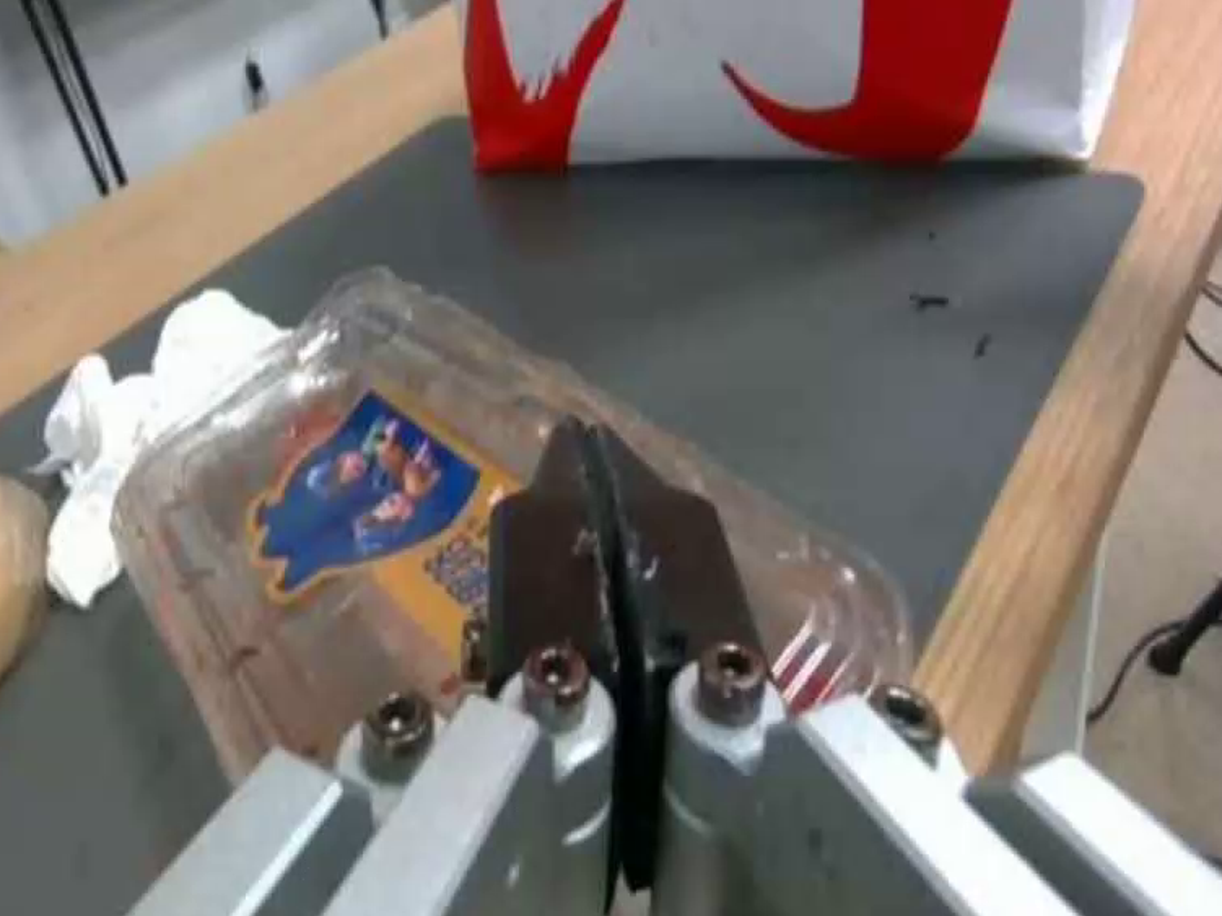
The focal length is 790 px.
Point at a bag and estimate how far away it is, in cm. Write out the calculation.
Pixel: (635, 23)
Edge pixels: (462, 30), (1126, 30)
Span in the image = 1126 − 462 = 664 px
Real span ≈ 27.8 cm
Depth = focal length × real span / span in the image = 790 × 27.8 / 664 = 33.1 cm
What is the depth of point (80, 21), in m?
2.579
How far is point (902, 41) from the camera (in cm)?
28.5
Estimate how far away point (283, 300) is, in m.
0.387
